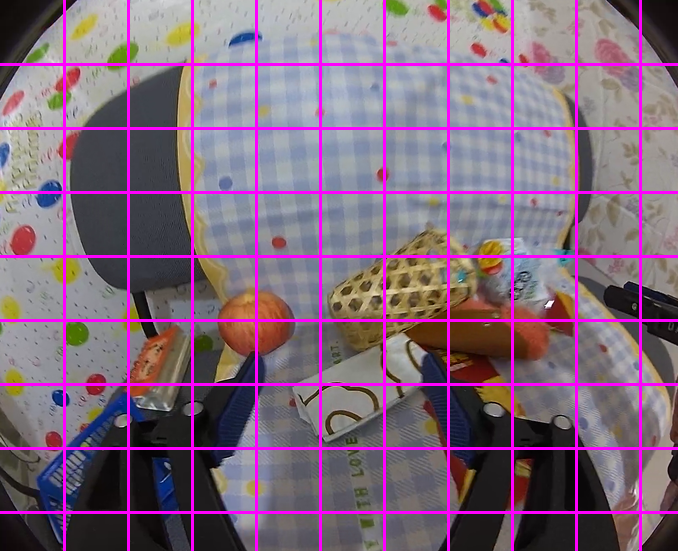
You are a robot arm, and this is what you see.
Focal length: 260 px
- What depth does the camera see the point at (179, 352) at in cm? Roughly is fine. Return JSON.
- {"estimate_cm": 26}
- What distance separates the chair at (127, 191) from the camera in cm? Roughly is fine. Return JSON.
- {"estimate_cm": 21}
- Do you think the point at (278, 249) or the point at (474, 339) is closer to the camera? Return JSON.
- {"estimate": "point at (474, 339)"}
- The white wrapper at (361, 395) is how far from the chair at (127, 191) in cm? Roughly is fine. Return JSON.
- {"estimate_cm": 32}
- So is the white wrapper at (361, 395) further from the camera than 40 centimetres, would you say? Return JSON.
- {"estimate": false}
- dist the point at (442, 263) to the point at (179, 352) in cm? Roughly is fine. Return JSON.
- {"estimate_cm": 31}
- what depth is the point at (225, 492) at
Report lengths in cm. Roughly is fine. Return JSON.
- {"estimate_cm": 15}
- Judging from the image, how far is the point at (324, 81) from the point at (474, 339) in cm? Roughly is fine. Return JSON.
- {"estimate_cm": 30}
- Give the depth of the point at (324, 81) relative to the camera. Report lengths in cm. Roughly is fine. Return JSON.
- {"estimate_cm": 21}
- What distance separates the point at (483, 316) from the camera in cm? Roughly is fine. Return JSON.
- {"estimate_cm": 24}
